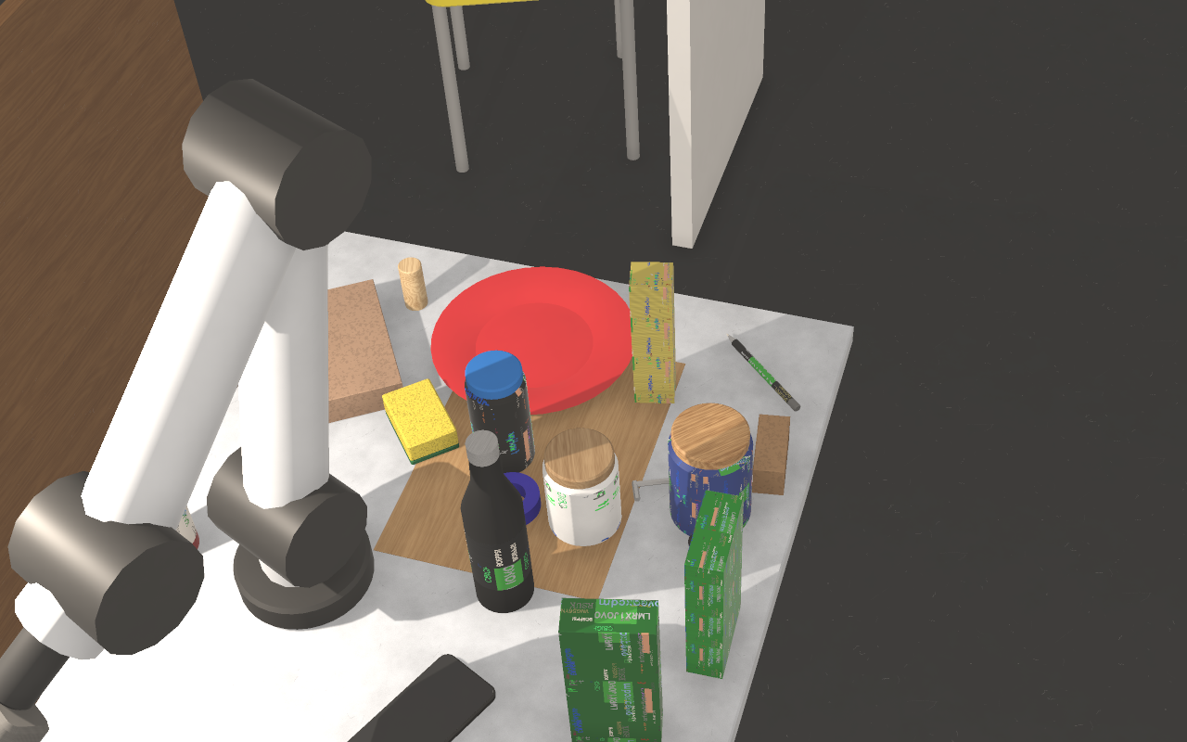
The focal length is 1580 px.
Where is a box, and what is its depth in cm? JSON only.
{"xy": [771, 454], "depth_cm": 166.7}
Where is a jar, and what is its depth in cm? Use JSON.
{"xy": [708, 460], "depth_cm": 154.9}
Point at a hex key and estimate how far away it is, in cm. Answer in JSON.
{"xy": [645, 483], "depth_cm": 169.3}
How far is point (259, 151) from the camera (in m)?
1.269
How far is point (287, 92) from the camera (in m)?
3.730
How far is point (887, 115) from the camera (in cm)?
354.9
